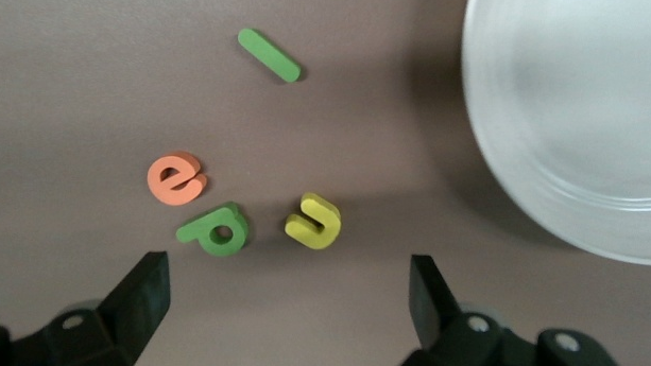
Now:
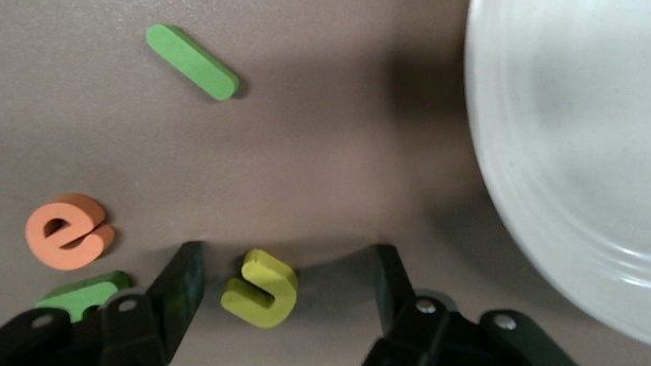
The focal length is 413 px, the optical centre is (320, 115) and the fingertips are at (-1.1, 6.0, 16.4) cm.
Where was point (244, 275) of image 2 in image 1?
[303, 209]
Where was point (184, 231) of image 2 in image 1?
[257, 179]
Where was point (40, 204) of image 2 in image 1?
[158, 157]
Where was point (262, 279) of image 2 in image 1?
[316, 213]
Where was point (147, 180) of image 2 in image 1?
[231, 141]
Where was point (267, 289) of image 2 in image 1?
[319, 220]
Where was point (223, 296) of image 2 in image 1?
[286, 225]
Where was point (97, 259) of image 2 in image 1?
[197, 197]
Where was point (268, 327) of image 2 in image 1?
[319, 248]
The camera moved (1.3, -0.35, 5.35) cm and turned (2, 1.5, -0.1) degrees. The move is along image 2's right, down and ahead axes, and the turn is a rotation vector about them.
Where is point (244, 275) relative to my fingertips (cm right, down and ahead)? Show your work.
In image 1: (303, 209)
Lens distortion: small
Without the rotation = (303, 209) rotated by (-2, -1.5, 0.1) degrees = (292, 224)
Parallax in y = 224 - 275 = -51 px
Pixels from centre = 224 - 115 = 109 px
Depth = (focal length × move down - pixels from centre × move ahead) / parallax = (413 × (-0.35) - 109 × 5.35) / (-51) = (-144.55 - 583.15) / (-51) = -727.7 / (-51) = 14.3 cm
Right of the camera = (x - centre x) × depth / focal length = (244 - 320) × 14.3 / 413 = -2.6 cm
Down from the camera = (y - centre y) × depth / focal length = (275 - 115) × 14.3 / 413 = 5.5 cm
Offset = (right, down, depth) - fingertips = (-2.6, 5.5, 14.3) - (-1.1, 6.0, 16.4) = (-1.5, -0.5, -2.1) cm
Between the fingers? yes
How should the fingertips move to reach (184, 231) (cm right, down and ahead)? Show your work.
In image 1: (257, 179)
Lens distortion: small
Without the rotation = (257, 179) rotated by (-2, -1.5, 0.1) degrees = (245, 194)
Parallax in x = 245 - 184 = 61 px
Pixels from centre = 245 - 320 = -75 px
Depth = (focal length × move right - pixels from centre × move ahead) / parallax = (413 × 1.3 - (-75) × 5.35) / 61 = (536.9 - (-401.25)) / 61 = 938.15 / 61 = 15.4 cm
Right of the camera = (x - centre x) × depth / focal length = (184 - 320) × 15.4 / 413 = -5.1 cm
Down from the camera = (y - centre y) × depth / focal length = (231 - 115) × 15.4 / 413 = 4.3 cm
Offset = (right, down, depth) - fingertips = (-5.1, 4.3, 15.4) - (-1.1, 6.0, 16.4) = (-4.0, -1.7, -1.0) cm
Between the fingers? maybe
